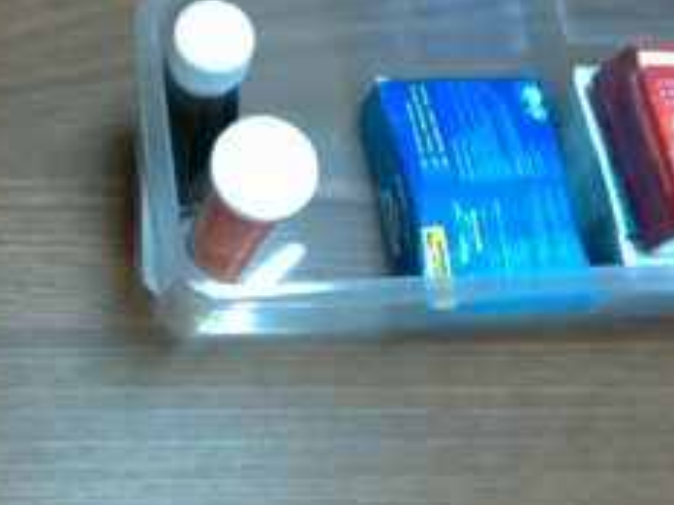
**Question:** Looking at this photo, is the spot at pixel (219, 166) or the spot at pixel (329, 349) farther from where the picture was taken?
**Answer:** spot at pixel (329, 349)

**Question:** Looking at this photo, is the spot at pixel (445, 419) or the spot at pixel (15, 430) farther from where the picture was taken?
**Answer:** spot at pixel (445, 419)

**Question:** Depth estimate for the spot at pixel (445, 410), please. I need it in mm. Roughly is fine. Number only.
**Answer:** 445

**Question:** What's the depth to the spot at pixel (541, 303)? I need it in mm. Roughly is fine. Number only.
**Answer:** 429

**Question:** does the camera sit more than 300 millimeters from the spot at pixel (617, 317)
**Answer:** yes

